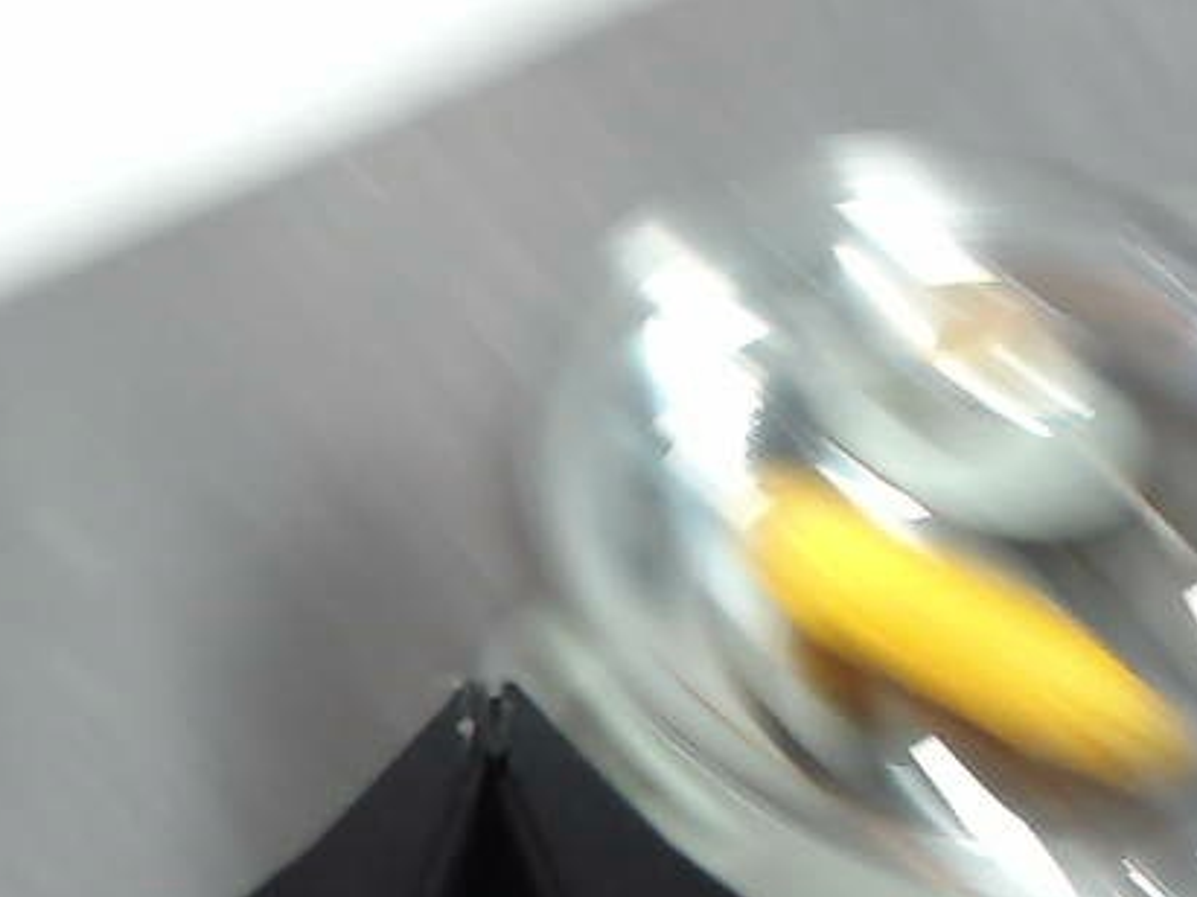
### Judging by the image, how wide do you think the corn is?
5.1 cm

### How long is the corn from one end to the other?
I'd guess 15.5 cm.

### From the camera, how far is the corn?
Maybe 42.7 cm.

